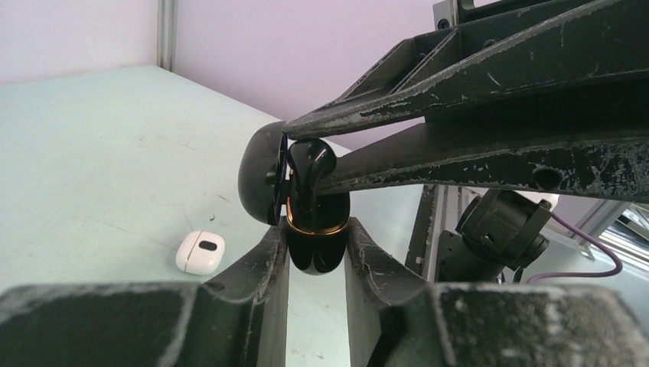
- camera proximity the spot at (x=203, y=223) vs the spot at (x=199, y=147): The spot at (x=203, y=223).
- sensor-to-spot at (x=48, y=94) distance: 55 centimetres.
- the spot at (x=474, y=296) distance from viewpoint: 3 centimetres.
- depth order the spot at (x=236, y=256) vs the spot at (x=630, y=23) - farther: The spot at (x=236, y=256).
